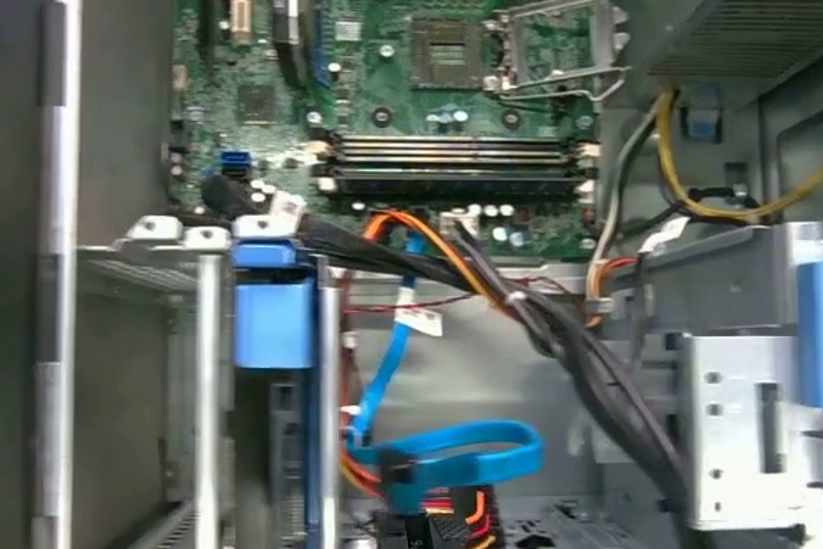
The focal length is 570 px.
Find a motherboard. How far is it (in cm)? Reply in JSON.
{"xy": [434, 91], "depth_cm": 32.7}
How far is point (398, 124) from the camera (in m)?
0.326
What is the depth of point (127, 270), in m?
0.236
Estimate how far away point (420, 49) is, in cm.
32.7
